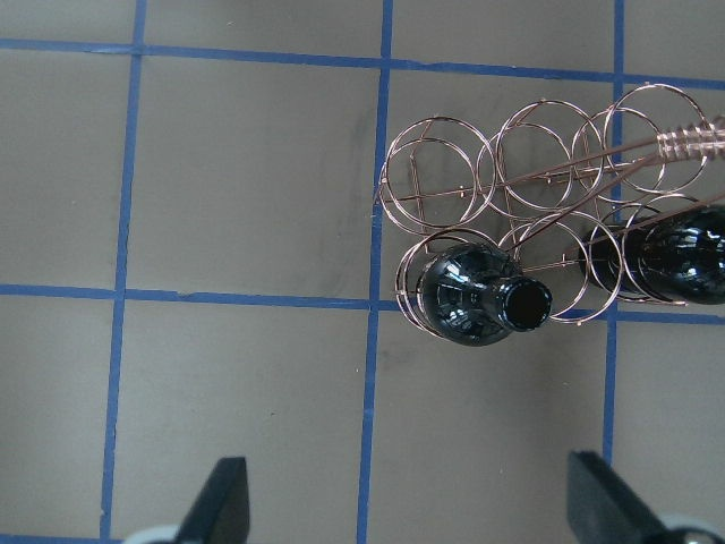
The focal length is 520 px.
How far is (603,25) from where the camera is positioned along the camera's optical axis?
0.529 meters

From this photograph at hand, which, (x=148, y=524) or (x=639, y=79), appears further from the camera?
(x=639, y=79)

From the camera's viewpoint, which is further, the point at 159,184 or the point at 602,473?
the point at 159,184

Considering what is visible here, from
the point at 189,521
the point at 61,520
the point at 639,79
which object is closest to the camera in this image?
the point at 189,521

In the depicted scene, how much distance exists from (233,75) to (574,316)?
41.1 centimetres

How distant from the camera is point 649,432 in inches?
20.43

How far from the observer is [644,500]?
1.697 feet

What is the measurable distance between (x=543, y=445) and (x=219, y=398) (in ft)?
1.048

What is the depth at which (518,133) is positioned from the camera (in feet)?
1.714

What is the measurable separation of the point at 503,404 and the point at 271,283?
25.6 centimetres

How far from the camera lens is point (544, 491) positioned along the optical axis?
51.3 centimetres

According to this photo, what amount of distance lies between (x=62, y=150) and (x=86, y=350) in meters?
0.195

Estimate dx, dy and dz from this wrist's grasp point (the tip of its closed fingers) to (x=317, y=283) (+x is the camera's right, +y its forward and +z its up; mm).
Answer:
(-61, 351, 45)

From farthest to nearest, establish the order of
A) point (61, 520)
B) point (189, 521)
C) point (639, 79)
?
point (639, 79) > point (61, 520) > point (189, 521)

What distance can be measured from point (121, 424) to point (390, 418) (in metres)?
0.257

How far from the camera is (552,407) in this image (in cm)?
51.6

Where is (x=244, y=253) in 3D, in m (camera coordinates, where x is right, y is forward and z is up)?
(-0.121, 0.508, 0.015)

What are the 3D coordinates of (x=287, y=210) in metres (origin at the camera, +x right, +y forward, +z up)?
(-0.080, 0.511, 0.057)

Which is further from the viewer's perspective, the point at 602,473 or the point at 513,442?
the point at 513,442

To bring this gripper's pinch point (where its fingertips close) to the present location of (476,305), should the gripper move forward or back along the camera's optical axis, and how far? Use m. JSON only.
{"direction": "forward", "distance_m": 0.160}

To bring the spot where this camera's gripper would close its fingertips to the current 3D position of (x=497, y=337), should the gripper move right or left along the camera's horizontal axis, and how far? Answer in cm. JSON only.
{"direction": "right", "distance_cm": 7.5}

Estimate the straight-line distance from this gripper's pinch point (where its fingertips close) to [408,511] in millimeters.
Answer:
391

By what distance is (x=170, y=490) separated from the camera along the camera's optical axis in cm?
50.0

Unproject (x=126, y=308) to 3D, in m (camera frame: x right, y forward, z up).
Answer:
(-0.233, 0.502, -0.039)

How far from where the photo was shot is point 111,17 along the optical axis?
509 mm

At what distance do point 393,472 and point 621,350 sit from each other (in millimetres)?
255

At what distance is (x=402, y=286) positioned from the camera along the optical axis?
0.501 m
